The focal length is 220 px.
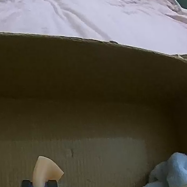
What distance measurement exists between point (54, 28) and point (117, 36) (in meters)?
0.177

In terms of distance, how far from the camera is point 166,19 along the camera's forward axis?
1021 millimetres

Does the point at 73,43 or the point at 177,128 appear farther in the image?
the point at 177,128

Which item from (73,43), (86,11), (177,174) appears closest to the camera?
(73,43)

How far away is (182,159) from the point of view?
8.95 inches

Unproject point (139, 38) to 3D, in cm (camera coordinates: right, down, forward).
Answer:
(14.8, -17.1, 66.5)

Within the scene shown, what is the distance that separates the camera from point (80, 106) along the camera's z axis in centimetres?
26.5

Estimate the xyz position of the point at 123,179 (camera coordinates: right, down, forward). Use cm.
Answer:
(3.8, 9.7, 24.0)

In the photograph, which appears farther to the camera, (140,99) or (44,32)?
(44,32)

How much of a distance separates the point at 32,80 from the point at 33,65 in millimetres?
28

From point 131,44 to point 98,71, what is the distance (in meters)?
0.410

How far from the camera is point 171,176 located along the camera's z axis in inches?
8.48

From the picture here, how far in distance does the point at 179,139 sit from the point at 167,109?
0.152 feet

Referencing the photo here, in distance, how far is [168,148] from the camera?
11.38 inches

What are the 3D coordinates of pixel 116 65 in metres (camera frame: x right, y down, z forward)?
(0.023, -0.027, 0.212)

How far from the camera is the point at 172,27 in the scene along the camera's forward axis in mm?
924

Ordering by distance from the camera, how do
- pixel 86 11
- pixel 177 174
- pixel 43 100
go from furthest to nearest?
pixel 86 11
pixel 43 100
pixel 177 174

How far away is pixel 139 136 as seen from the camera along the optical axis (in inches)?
10.96

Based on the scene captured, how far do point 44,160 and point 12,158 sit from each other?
0.103 m

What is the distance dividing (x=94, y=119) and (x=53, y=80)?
0.250 feet

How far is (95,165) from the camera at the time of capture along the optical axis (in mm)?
236

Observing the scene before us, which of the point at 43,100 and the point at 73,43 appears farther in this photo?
the point at 43,100

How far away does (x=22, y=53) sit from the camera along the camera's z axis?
0.170m
